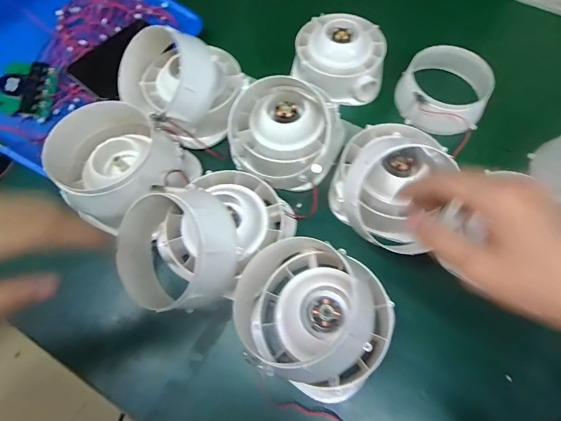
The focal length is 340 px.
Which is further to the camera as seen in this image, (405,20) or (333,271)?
(405,20)

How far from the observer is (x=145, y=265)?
0.381m

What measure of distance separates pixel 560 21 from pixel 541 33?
0.030 meters

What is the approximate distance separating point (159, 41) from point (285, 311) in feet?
1.224

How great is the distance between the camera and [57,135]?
0.374 metres

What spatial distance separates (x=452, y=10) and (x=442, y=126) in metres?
0.328

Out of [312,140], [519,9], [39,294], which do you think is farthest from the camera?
[519,9]

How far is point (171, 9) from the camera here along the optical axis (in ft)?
1.763

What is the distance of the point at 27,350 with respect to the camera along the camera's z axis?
1056mm

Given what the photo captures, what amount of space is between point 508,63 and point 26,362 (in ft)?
4.852

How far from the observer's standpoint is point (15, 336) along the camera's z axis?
1.065 m

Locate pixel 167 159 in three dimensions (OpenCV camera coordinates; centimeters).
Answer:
(-13.0, -5.9, 39.8)

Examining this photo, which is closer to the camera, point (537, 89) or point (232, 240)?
point (232, 240)

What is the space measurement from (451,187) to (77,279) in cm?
32.7

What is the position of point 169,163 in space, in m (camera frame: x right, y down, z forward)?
(-0.129, -0.055, 0.401)

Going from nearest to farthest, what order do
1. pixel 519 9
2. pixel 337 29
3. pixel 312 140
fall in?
pixel 312 140, pixel 337 29, pixel 519 9

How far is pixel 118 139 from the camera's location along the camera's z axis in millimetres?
396

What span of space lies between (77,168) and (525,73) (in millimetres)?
815

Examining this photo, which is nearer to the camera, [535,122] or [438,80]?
[438,80]

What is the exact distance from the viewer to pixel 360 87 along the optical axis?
1.562 feet

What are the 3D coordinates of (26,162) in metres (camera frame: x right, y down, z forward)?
(-0.316, -0.060, 0.439)

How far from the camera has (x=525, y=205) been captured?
0.184m

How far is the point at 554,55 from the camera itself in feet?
2.049
